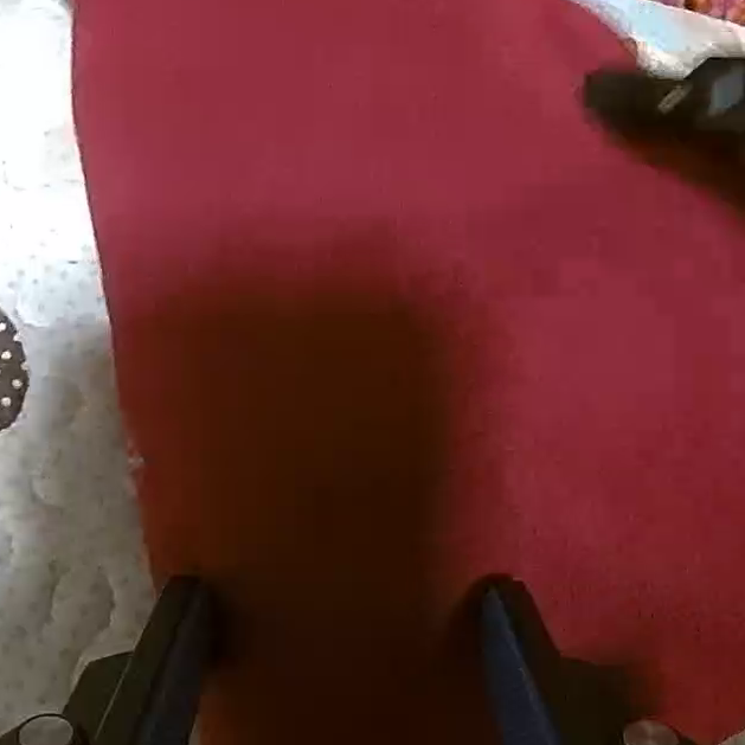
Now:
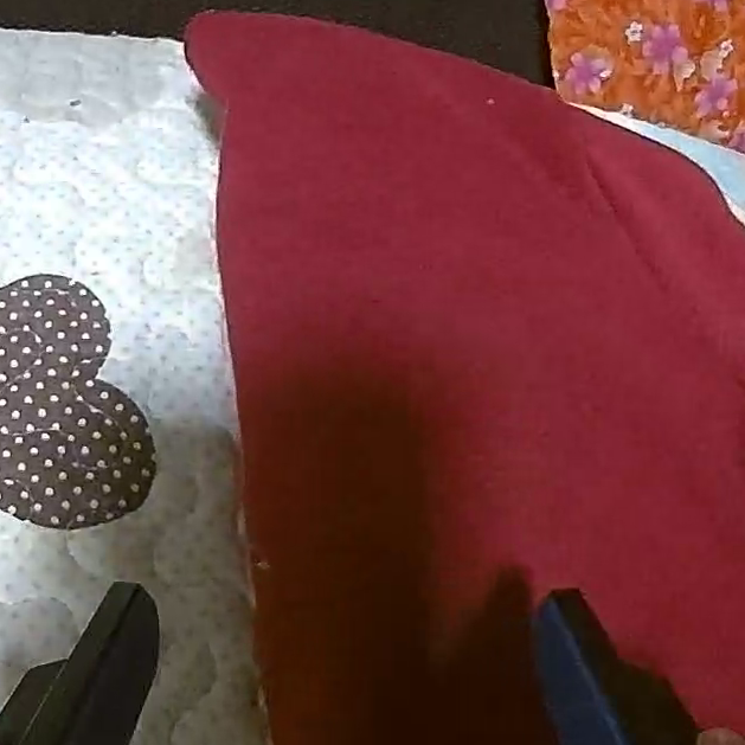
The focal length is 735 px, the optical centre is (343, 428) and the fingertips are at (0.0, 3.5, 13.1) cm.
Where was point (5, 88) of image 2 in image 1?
out of view
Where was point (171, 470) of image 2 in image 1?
[46, 377]
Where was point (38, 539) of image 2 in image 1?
out of view
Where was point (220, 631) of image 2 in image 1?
[117, 552]
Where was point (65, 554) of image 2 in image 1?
out of view
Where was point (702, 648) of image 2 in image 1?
[680, 534]
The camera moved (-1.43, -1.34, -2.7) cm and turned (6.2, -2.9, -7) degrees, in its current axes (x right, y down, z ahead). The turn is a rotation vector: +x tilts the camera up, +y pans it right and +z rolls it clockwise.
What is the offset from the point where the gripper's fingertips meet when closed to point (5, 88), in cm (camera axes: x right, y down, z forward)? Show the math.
Same point in image 1: out of view, so can't triangulate
Estimated depth ≈ 24.8 cm
Right of the camera ≈ -13.5 cm
Down from the camera ≈ -13.6 cm
From the fingertips = (right, down, depth) - fingertips = (-13.5, -13.6, 24.8) - (0.0, 3.5, 13.1) = (-13.5, -17.1, 11.7) cm
Between the fingers? no
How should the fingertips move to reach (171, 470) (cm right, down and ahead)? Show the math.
Same point in image 1: (46, 377)
Lens distortion: too large to triangulate
Estimated depth ≈ 19.4 cm
Right of the camera = (x - centre x) * depth / focal length = (171 - 343) * 19.4 / 735 = -4.5 cm
Down from the camera = (y - centre y) * depth / focal length = (470 - 428) * 19.4 / 735 = 1.1 cm
From the fingertips = (right, down, depth) - fingertips = (-4.5, 1.1, 19.4) - (0.0, 3.5, 13.1) = (-4.5, -2.4, 6.3) cm
Between the fingers? no
